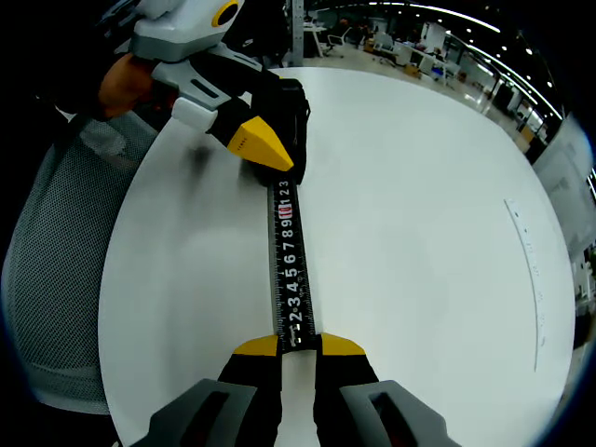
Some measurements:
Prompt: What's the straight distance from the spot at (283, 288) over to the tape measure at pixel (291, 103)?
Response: 0.135 meters

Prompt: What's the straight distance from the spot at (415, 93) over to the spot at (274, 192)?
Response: 0.389 meters

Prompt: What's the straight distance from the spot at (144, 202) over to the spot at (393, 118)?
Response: 0.337 meters

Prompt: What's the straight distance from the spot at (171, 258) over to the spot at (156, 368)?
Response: 0.100 meters

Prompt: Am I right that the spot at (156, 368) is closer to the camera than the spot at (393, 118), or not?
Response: yes

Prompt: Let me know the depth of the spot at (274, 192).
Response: 0.158 meters

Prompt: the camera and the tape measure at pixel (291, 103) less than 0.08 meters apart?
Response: no

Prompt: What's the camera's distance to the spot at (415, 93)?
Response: 0.277 meters

